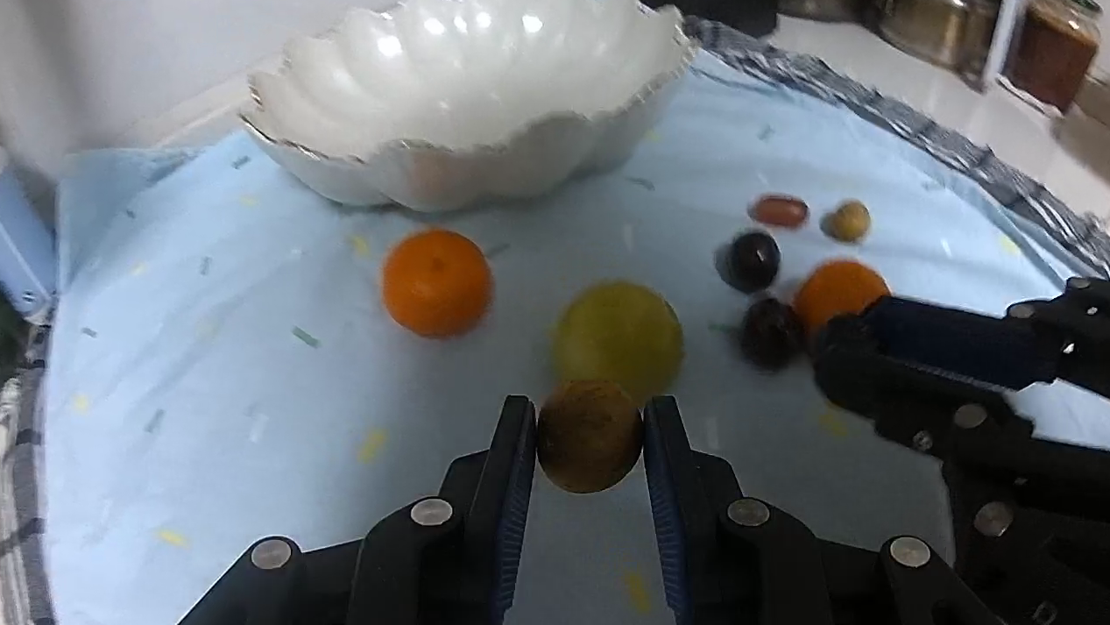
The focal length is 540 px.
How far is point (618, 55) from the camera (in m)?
0.364
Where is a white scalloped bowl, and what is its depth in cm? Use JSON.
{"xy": [495, 91], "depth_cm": 37.6}
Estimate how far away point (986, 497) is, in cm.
7.3
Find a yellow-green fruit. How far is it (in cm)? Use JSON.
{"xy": [621, 333], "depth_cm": 18.0}
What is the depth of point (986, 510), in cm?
6.8
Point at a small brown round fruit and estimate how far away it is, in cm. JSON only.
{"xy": [587, 423], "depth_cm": 11.7}
